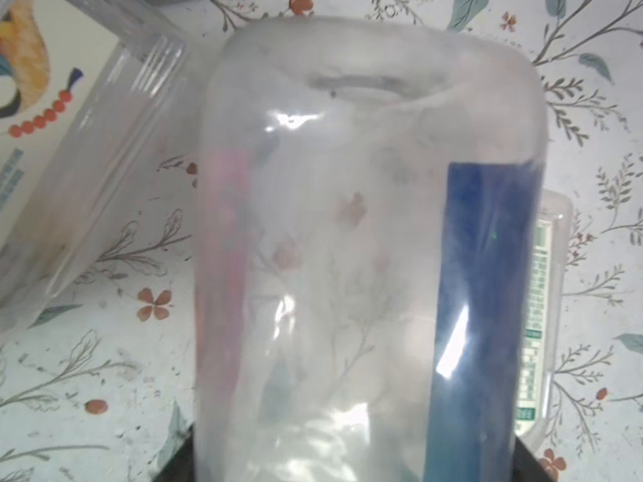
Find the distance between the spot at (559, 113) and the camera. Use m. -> It's 0.231 meters away.
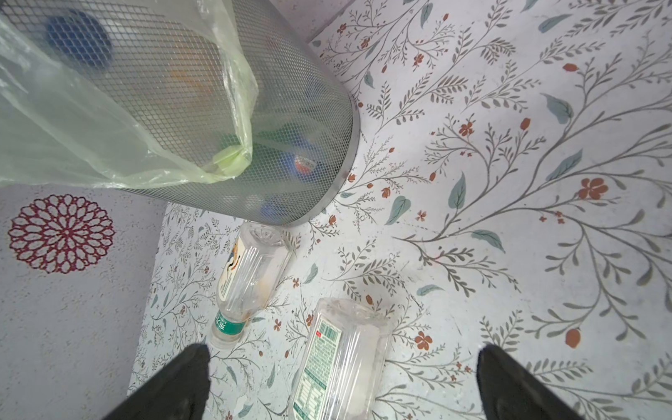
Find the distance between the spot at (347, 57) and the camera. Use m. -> It's 0.408 meters away.
